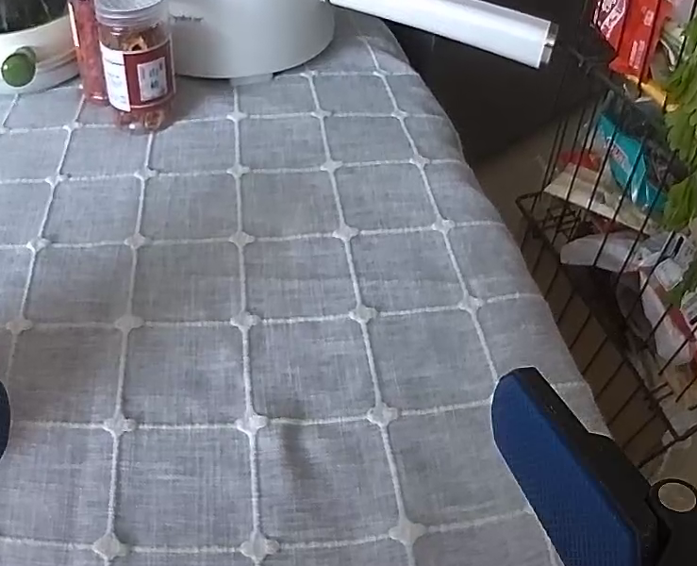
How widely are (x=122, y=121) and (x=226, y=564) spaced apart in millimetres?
357

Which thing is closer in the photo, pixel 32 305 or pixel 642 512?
pixel 642 512

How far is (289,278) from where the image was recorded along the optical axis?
0.367m

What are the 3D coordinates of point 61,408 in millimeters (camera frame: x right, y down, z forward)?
(-154, 74, 288)

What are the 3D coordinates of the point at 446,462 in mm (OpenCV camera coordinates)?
(53, 94, 293)

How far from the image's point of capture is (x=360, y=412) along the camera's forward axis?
0.311 metres

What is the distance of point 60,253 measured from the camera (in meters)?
0.357

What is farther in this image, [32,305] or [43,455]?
[32,305]

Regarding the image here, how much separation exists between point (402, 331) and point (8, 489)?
24.0cm

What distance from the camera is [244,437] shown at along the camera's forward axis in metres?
0.294

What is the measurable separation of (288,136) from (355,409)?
24.4 cm

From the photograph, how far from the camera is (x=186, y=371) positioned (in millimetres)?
316

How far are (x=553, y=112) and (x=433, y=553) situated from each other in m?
0.937

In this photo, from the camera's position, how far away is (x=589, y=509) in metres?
0.080

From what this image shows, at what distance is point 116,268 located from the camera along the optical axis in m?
0.356

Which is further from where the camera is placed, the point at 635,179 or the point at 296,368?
the point at 635,179

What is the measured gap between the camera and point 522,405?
104 millimetres
